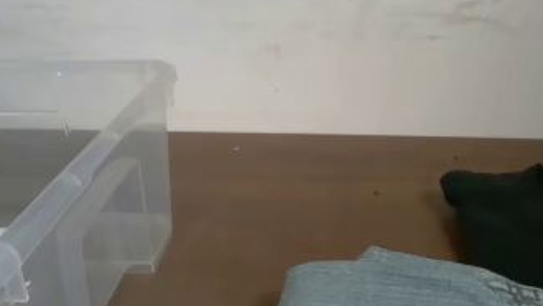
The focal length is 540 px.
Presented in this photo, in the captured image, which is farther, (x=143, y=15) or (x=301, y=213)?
(x=143, y=15)

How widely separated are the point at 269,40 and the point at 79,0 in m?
0.21

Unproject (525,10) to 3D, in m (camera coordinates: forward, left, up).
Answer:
(0.541, -0.261, 0.145)

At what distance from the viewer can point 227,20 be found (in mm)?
588

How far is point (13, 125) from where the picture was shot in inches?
17.54

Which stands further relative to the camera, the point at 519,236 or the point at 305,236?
the point at 305,236

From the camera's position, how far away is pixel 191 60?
61.3 centimetres

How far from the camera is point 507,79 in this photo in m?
0.57

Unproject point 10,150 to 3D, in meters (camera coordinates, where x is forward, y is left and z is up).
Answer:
(0.457, 0.216, 0.001)

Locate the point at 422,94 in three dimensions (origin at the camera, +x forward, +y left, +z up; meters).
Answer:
(0.593, -0.169, 0.065)

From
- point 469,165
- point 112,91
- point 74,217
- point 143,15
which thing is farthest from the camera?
point 143,15

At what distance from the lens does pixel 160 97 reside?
1.274ft

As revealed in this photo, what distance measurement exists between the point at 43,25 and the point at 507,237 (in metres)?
0.53

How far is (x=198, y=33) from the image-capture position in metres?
0.60

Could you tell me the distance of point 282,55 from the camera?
59.7cm

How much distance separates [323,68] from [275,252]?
25.2 centimetres

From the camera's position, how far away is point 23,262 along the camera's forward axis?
21.9cm

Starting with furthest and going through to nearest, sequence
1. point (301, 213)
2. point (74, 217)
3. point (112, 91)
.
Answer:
point (301, 213), point (112, 91), point (74, 217)

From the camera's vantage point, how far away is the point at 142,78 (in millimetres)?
409

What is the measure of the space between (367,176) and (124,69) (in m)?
0.25

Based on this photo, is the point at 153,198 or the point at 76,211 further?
the point at 153,198

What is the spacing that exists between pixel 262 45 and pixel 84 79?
0.750 feet

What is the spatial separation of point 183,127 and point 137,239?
0.27 meters
